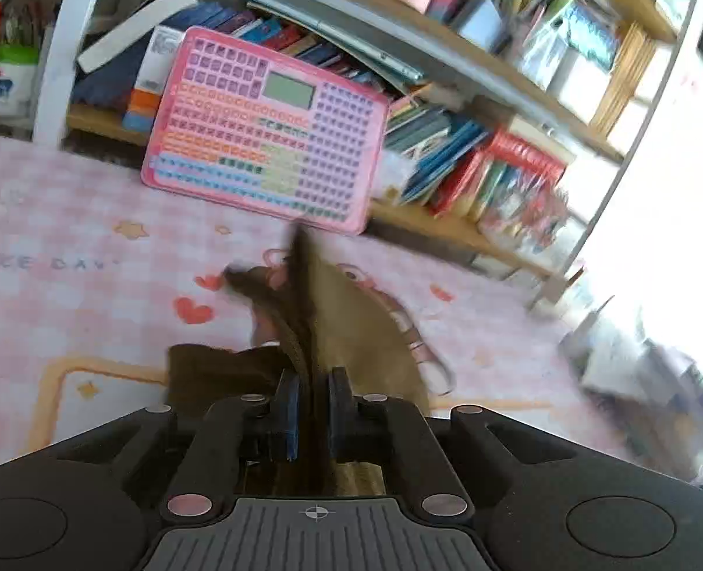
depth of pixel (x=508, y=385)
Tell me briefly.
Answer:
The depth of pixel (x=508, y=385) is 46.2 centimeters.
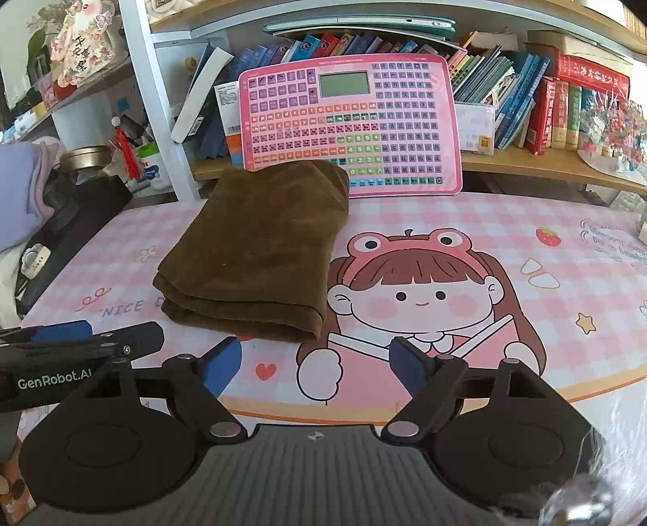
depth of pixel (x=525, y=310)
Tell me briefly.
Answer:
The depth of pixel (x=525, y=310) is 22.3 centimeters.
